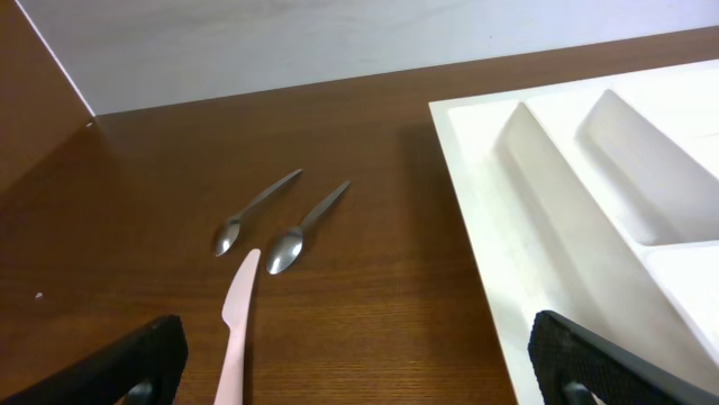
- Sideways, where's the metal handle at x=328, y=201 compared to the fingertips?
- left: 3.2 cm
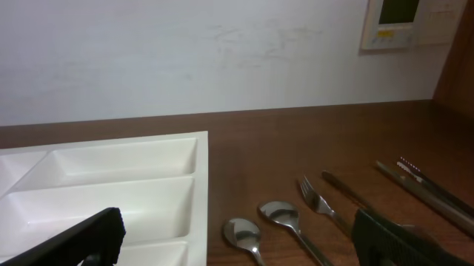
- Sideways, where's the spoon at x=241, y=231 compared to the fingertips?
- right: 0.7 cm
